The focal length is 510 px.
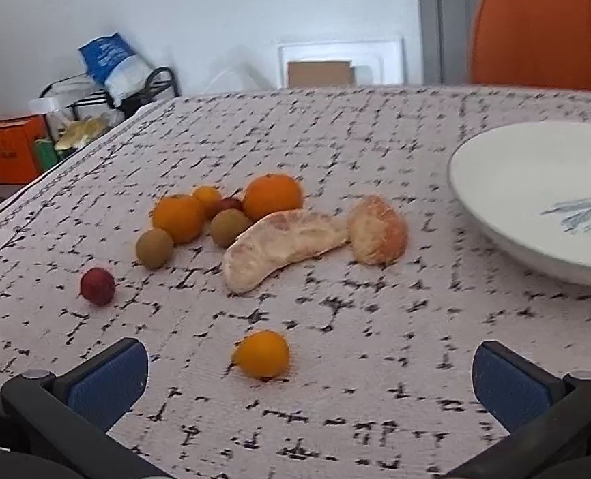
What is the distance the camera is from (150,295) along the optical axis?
1.058ft

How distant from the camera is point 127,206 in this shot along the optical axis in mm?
425

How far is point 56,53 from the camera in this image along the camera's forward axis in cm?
212.4

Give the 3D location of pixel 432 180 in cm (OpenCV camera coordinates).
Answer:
(10.9, -4.7, 39.5)

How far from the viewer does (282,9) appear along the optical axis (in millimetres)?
1763

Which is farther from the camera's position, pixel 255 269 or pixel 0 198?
pixel 0 198

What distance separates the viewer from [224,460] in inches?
8.31

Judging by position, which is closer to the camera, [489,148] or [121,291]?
[121,291]

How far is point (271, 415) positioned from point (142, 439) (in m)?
0.064

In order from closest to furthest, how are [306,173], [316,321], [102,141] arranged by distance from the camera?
[316,321] → [306,173] → [102,141]

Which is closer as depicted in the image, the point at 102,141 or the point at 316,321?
the point at 316,321

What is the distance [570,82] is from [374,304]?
687 millimetres

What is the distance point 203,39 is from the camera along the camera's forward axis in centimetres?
191.6

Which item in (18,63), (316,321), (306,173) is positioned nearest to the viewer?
(316,321)

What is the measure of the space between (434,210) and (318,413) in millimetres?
189

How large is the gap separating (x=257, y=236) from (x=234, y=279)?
38 mm

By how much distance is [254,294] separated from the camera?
309 millimetres

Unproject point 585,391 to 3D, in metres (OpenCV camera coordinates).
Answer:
(0.052, 0.028, 0.078)

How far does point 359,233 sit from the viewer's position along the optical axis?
1.088ft

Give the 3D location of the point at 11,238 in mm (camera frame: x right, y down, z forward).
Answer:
(-260, 1, 416)

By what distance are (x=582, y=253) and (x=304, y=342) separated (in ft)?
0.600

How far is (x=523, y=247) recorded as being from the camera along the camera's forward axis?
250mm

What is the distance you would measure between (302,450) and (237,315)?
0.104 m
